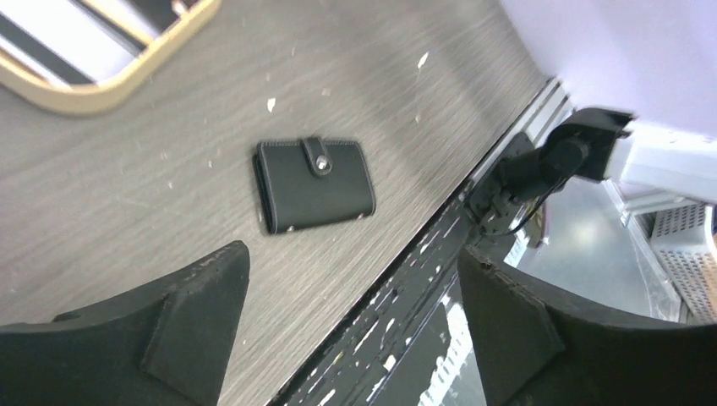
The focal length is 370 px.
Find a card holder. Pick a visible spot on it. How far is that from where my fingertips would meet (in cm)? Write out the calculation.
Where the fingertips would meet: at (352, 249), depth: about 14.9 cm
Card holder: at (314, 183), depth: about 32.1 cm
Forward = object depth - fingertip depth = 32.1 - 14.9 = 17.2 cm
Right of the fingertips: about -3.6 cm
Down from the fingertips: about -3.7 cm
Distance = sqrt(forward^2 + right^2 + down^2) = sqrt(17.2^2 + (-3.6)^2 + (-3.7)^2) = 18.0 cm
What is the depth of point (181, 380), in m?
0.09
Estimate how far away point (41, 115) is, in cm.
23.9
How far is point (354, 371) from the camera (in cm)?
31.9
